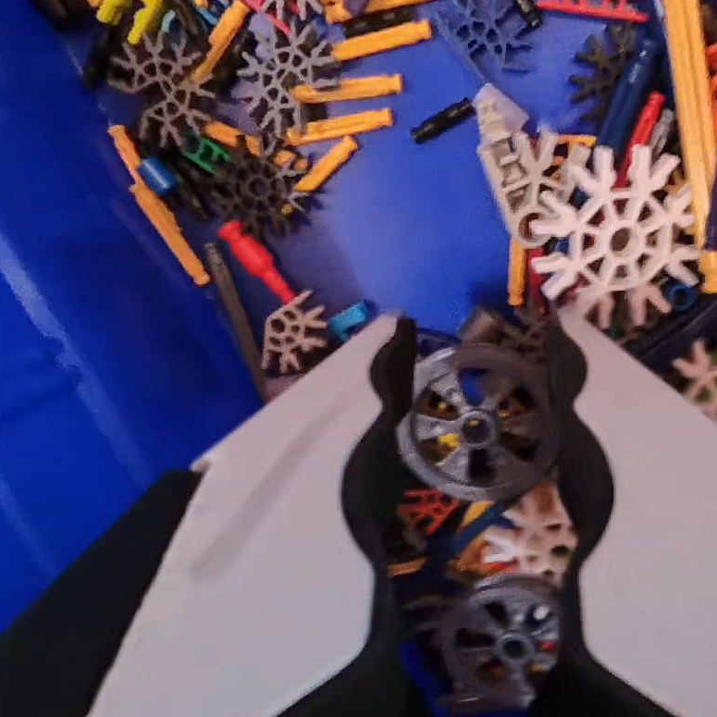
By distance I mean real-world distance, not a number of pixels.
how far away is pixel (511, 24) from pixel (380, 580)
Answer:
roughly 12.6 cm
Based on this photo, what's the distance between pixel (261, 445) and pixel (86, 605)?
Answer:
Estimated: 2.9 cm.
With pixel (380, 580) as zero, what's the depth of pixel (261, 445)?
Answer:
It's 2.3 cm deeper.
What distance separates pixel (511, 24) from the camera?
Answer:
Pixel (511, 24) sits about 15.7 cm away.
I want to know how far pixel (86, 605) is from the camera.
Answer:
Approximately 8.1 cm.
